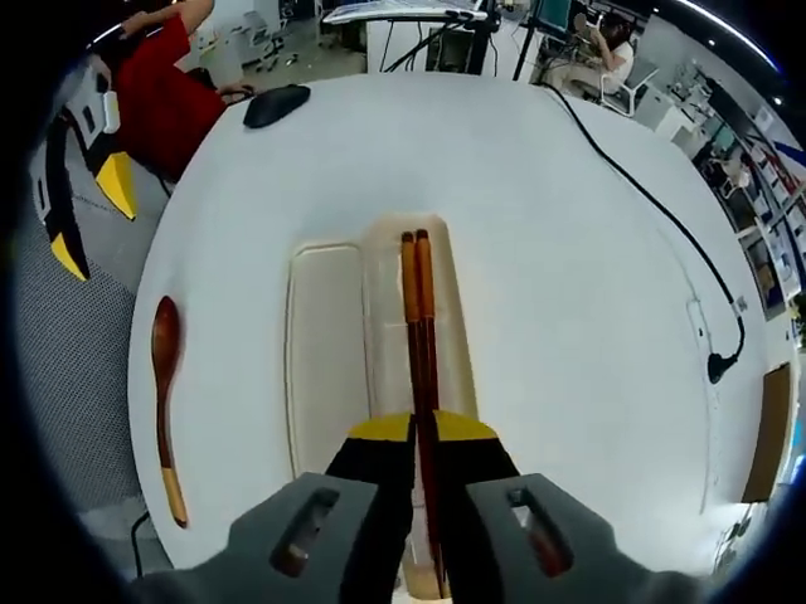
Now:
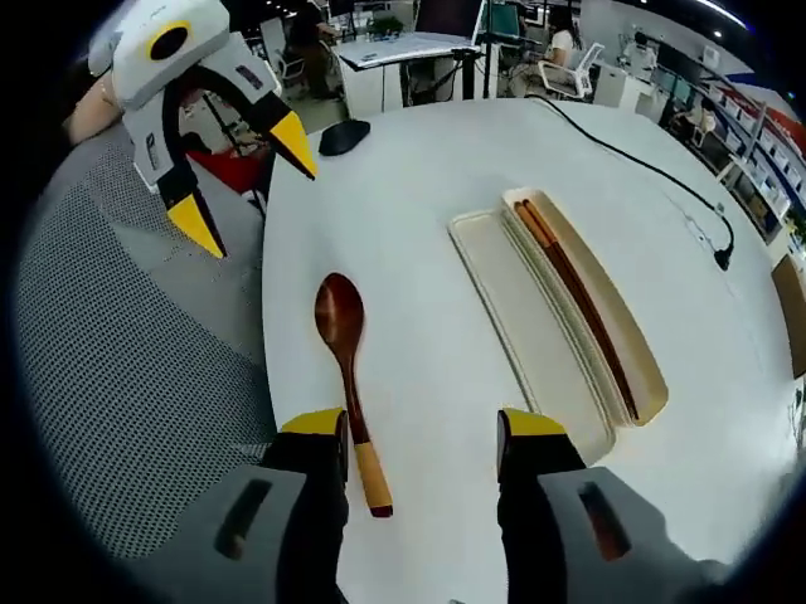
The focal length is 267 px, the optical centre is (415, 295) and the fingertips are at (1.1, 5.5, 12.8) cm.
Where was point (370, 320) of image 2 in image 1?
[187, 354]
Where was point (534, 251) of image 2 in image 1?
[384, 324]
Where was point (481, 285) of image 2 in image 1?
[291, 351]
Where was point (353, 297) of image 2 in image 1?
[174, 327]
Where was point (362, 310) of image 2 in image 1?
[177, 343]
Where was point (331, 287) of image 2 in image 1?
[162, 310]
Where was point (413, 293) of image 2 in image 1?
[224, 337]
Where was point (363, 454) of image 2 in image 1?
[167, 478]
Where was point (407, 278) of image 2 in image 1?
[225, 316]
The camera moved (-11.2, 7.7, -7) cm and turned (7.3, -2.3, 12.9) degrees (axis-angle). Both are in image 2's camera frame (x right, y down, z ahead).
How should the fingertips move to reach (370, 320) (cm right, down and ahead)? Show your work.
In image 1: (187, 354)
Lens distortion: too large to triangulate
Estimated depth ≈ 20.6 cm
Right of the camera = (x - centre x) × depth / focal length = (370 - 415) × 20.6 / 267 = -3.5 cm
Down from the camera = (y - centre y) × depth / focal length = (320 - 295) × 20.6 / 267 = 1.9 cm
From the fingertips = (right, down, depth) - fingertips = (-3.5, 1.9, 20.6) - (1.1, 5.5, 12.8) = (-4.6, -3.6, 7.8) cm
Would the fingertips close on that exact spot? no
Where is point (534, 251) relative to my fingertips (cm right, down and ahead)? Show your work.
In image 1: (384, 324)
Lens distortion: too large to triangulate
Estimated depth ≈ 21.5 cm
Right of the camera ≈ 10.4 cm
Down from the camera ≈ -3.9 cm
From the fingertips = (right, down, depth) - fingertips = (10.4, -3.9, 21.5) - (1.1, 5.5, 12.8) = (9.3, -9.4, 8.7) cm
Would the fingertips close on that exact spot? no
